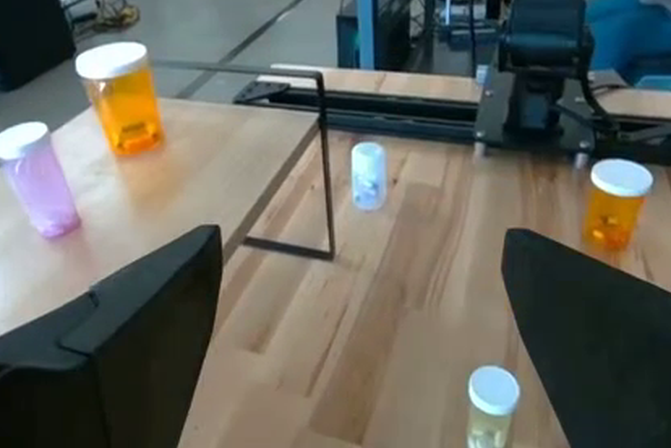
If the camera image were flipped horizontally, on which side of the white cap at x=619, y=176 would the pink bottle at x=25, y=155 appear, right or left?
right
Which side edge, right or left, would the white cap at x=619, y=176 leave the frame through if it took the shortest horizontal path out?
right
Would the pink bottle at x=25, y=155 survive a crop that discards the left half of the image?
no
